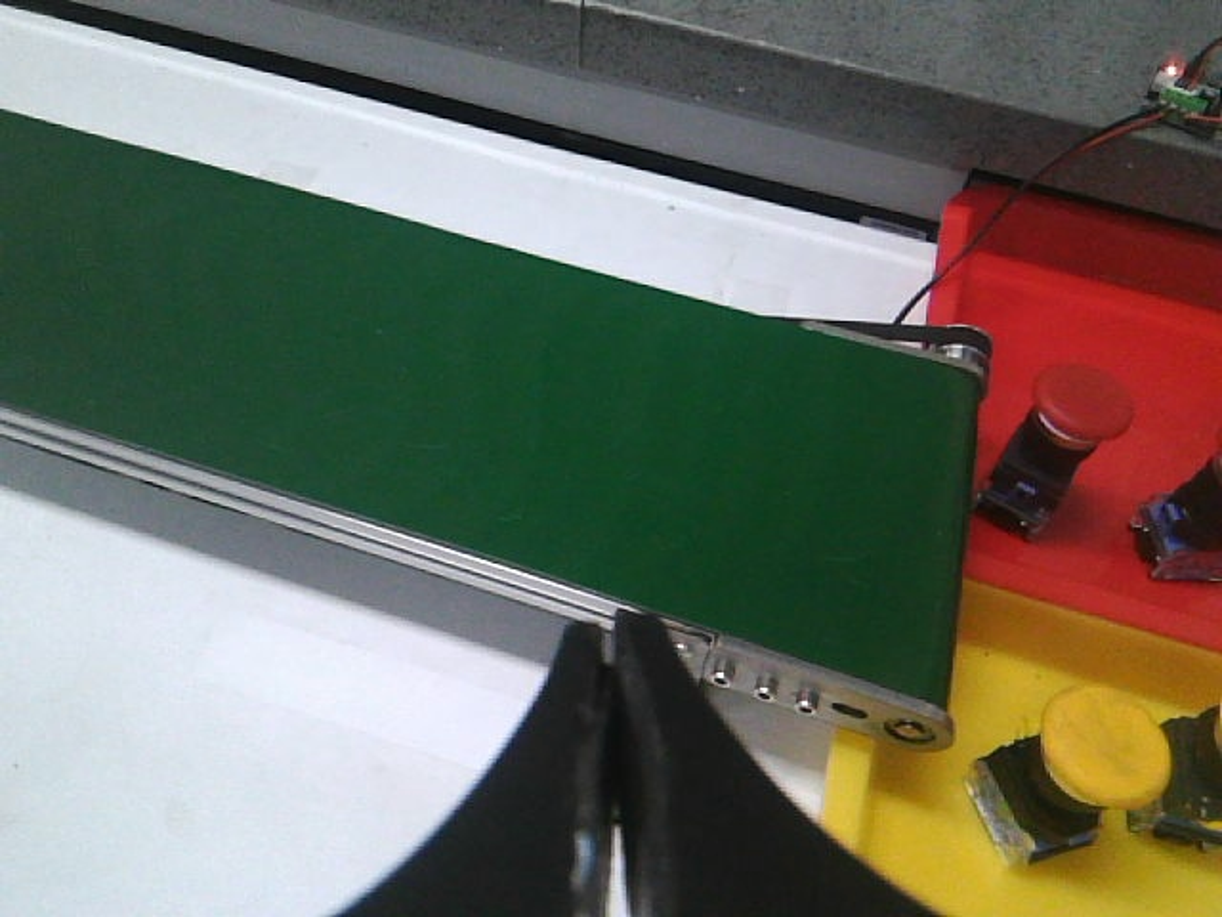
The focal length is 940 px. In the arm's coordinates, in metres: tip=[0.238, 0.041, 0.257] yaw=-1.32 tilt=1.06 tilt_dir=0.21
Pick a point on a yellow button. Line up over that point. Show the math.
Yellow button: pixel (1079, 757)
Where the gripper would land: below the picture
Error right in the picture ≈ 0.147 m
Error up in the picture ≈ 0.058 m
Picture right, in the arm's axes = (cos(yaw), sin(yaw)) = (cos(-1.32), sin(-1.32)) = (0.248, -0.969)
Picture up, in the arm's axes = (-sin(yaw), cos(yaw)) = (0.969, 0.248)
Move = error right × picture right + error up × picture up = 0.147 × (0.248, -0.969) + 0.058 × (0.969, 0.248) = (0.093, -0.128) m
Goal = tip + move = (0.238, 0.041) + (0.093, -0.128) = (0.331, -0.087) m
Length of the move = √(0.093² + (-0.128)²) = 0.158 m
Already lined up (within 0.02 m)? 0.158 ≥ 0.02, so no
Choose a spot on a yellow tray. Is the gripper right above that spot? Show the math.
Yellow tray: pixel (1070, 862)
Where the gripper would land: below the picture
Error right in the picture ≈ 0.174 m
Error up in the picture ≈ 0.050 m
Picture right, in the arm's axes = (cos(yaw), sin(yaw)) = (cos(-1.32), sin(-1.32)) = (0.248, -0.969)
Picture up, in the arm's axes = (-sin(yaw), cos(yaw)) = (0.969, 0.248)
Move = error right × picture right + error up × picture up = 0.174 × (0.248, -0.969) + 0.050 × (0.969, 0.248) = (0.092, -0.156) m
Goal = tip + move = (0.238, 0.041) + (0.092, -0.156) = (0.330, -0.115) m
Length of the move = √(0.092² + (-0.156)²) = 0.181 m
Lined up (within 0.02 m)? 0.181 ≥ 0.02, so no
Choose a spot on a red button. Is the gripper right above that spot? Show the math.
Red button: pixel (1054, 438)
Where the gripper would land: below the picture
Error right in the picture ≈ 0.183 m
Error up in the picture ≈ 0.187 m
Picture right, in the arm's axes = (cos(yaw), sin(yaw)) = (cos(-1.32), sin(-1.32)) = (0.248, -0.969)
Picture up, in the arm's axes = (-sin(yaw), cos(yaw)) = (0.969, 0.248)
Move = error right × picture right + error up × picture up = 0.183 × (0.248, -0.969) + 0.187 × (0.969, 0.248) = (0.227, -0.131) m
Goal = tip + move = (0.238, 0.041) + (0.227, -0.131) = (0.465, -0.090) m
Length of the move = √(0.227² + (-0.131)²) = 0.262 m
Lined up (within 0.02 m)? 0.262 ≥ 0.02, so no
